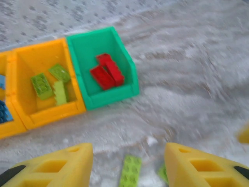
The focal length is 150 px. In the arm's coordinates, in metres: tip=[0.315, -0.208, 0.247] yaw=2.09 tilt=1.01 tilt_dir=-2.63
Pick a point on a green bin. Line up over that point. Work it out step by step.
Green bin: at (111, 99)
Spot straight below the gripper: (126, 176)
Error right in the image: about -0.035 m
Error up in the image: about 0.144 m
Image right, in the arm's axes = (cos(yaw), sin(yaw)) = (cos(2.09), sin(2.09)) = (-0.496, 0.868)
Image up, in the arm's axes = (-sin(yaw), cos(yaw)) = (-0.868, -0.496)
Move = error right * image right + error up * image up = -0.035 * (-0.496, 0.868) + 0.144 * (-0.868, -0.496) = (-0.108, -0.102) m
Target = tip + move = (0.315, -0.208) + (-0.108, -0.102) = (0.207, -0.310) m
Distance to move = sqrt((-0.108)^2 + (-0.102)^2) = 0.149 m
Lined up already (within 0.02 m)? 0.149 >= 0.02, so no
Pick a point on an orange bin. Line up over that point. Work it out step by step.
Orange bin: at (27, 62)
Spot straight below the gripper: (126, 176)
Error right in the image: about -0.243 m
Error up in the image: about 0.238 m
Image right, in the arm's axes = (cos(yaw), sin(yaw)) = (cos(2.09), sin(2.09)) = (-0.496, 0.868)
Image up, in the arm's axes = (-sin(yaw), cos(yaw)) = (-0.868, -0.496)
Move = error right * image right + error up * image up = -0.243 * (-0.496, 0.868) + 0.238 * (-0.868, -0.496) = (-0.086, -0.329) m
Target = tip + move = (0.315, -0.208) + (-0.086, -0.329) = (0.229, -0.537) m
Distance to move = sqrt((-0.086)^2 + (-0.329)^2) = 0.340 m
Lined up already (within 0.02 m)? 0.340 >= 0.02, so no
